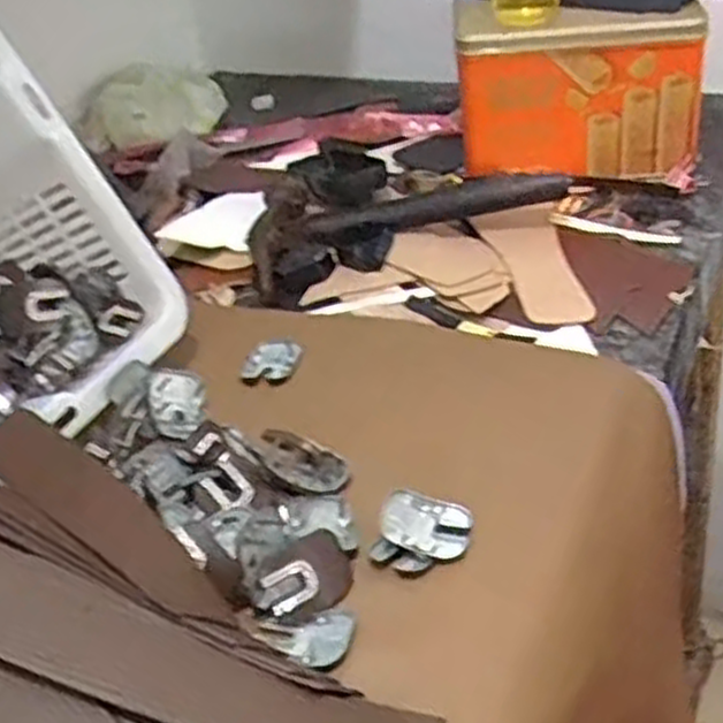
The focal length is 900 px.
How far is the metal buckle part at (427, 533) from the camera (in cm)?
39.6
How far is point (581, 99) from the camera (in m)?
0.666
